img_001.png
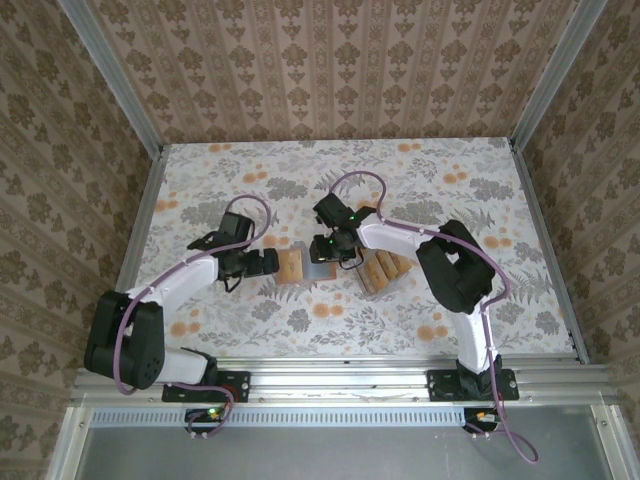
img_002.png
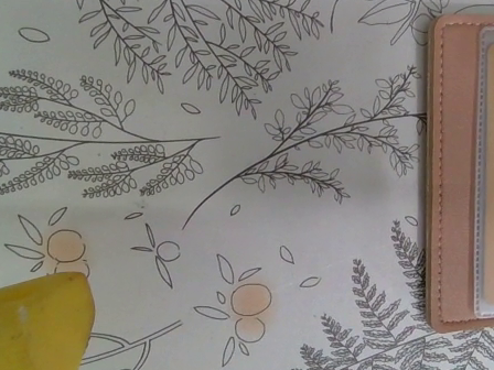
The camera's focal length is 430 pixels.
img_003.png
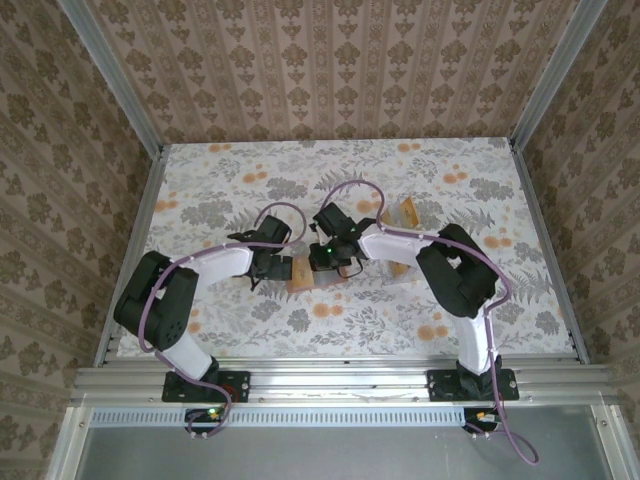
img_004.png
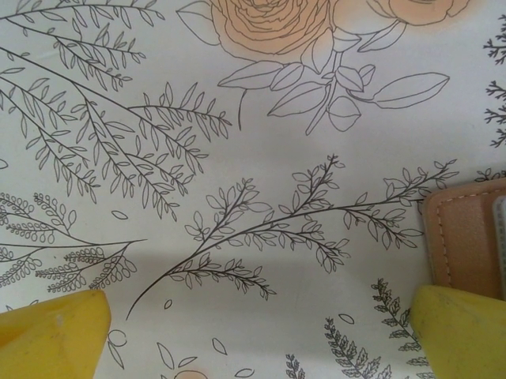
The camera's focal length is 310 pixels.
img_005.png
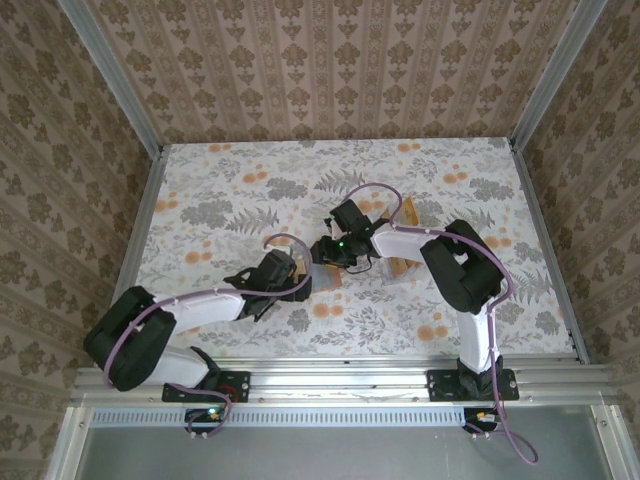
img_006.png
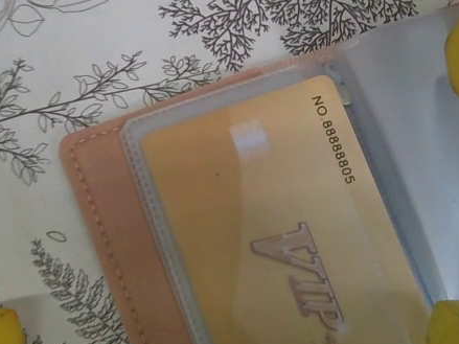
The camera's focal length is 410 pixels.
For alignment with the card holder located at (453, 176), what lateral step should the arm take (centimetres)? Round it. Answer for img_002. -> Right by 5 cm.
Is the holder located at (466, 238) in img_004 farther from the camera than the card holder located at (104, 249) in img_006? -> No.
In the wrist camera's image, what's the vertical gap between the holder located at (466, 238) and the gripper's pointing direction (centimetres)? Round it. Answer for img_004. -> Up by 2 cm.
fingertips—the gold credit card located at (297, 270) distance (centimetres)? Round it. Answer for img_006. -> 2 cm.
